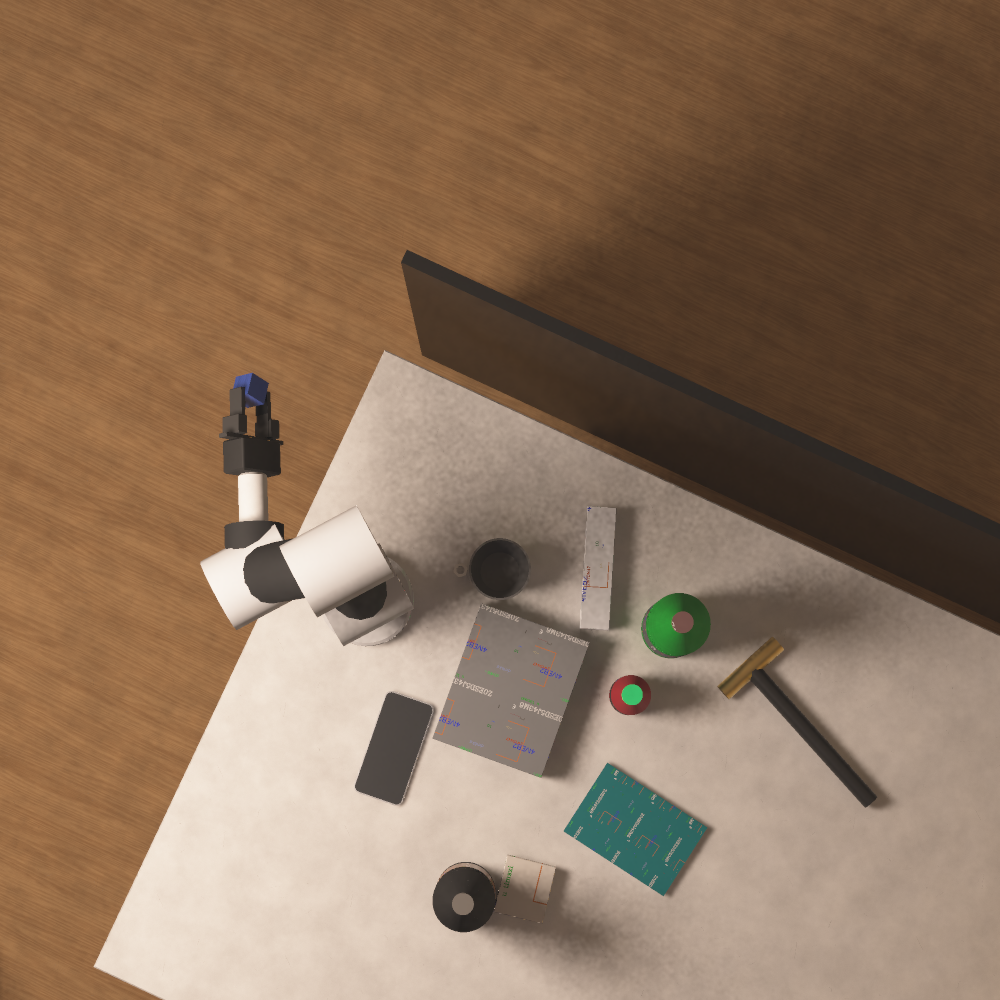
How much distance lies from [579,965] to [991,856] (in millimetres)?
630

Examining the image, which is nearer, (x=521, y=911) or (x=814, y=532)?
(x=521, y=911)

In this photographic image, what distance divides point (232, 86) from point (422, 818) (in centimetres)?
157.9

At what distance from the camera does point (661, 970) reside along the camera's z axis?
177.87 inches

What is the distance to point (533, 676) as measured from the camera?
449.4cm

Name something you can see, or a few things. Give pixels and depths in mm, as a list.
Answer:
- box (524, 889): 4499 mm
- block (252, 389): 4208 mm

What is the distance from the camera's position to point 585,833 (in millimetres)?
4521

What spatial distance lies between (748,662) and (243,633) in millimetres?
1206

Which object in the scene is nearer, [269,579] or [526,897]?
[269,579]

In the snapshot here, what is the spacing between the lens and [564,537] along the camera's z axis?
4.56 metres

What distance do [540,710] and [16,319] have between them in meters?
1.47

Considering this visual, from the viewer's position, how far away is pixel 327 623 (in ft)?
14.84

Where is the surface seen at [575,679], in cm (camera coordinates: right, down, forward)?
(11.1, 26.3, 449.4)

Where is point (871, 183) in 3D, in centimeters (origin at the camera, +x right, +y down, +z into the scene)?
(66.3, -56.5, 546.7)

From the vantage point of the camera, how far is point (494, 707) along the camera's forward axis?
14.735 ft

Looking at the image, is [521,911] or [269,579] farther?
[521,911]

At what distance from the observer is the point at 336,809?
14.881ft

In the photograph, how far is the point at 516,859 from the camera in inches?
177.26
